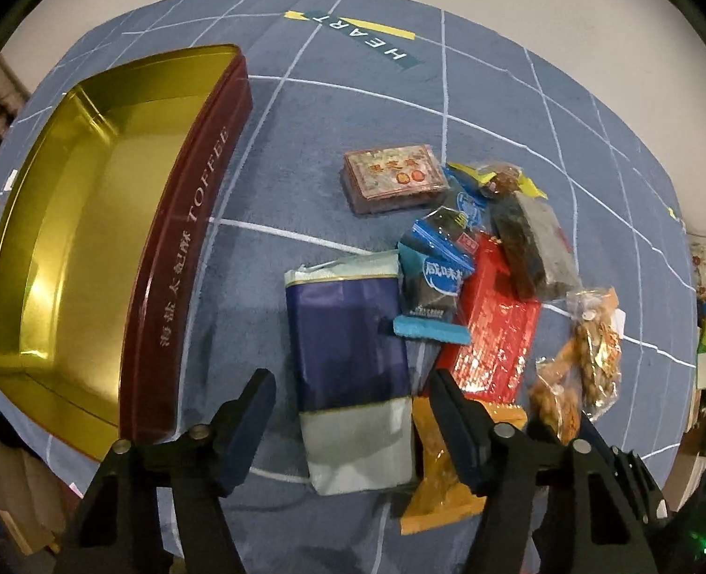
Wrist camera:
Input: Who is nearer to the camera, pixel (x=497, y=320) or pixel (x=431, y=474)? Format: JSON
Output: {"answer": "pixel (x=431, y=474)"}
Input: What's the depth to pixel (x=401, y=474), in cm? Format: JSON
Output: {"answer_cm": 11.9}
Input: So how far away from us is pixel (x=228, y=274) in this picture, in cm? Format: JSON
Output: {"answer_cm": 14.4}
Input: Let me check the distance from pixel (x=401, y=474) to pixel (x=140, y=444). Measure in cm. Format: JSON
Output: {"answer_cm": 12.5}
